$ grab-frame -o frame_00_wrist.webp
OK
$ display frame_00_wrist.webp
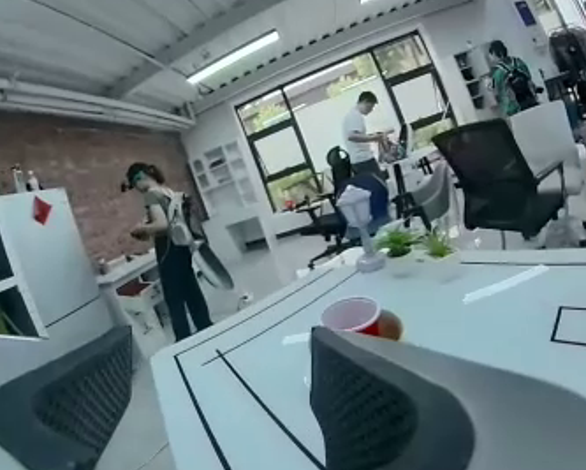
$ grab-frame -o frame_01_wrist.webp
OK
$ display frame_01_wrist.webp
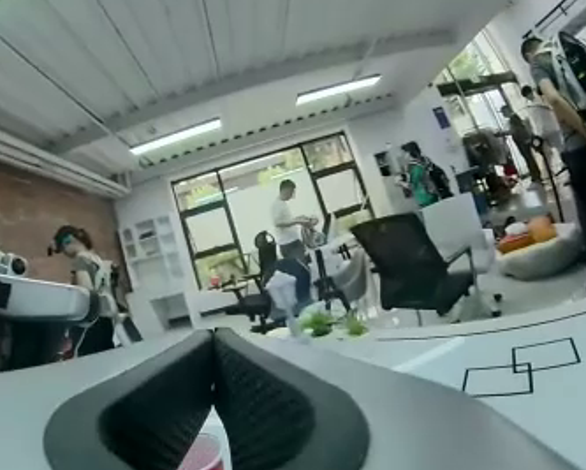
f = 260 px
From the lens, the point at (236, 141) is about 4.56 metres away.
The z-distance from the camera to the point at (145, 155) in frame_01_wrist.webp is 3.77 metres.
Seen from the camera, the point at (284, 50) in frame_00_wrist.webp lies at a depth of 3.74 metres.
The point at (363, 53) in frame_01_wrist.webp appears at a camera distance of 2.96 metres.
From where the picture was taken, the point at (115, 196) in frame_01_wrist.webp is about 4.00 metres away.
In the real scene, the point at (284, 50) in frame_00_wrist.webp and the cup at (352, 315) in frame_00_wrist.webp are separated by 4.54 metres, point to point.
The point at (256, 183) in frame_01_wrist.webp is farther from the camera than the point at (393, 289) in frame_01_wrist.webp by 3.02 metres.
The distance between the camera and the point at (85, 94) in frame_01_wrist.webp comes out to 1.86 metres.
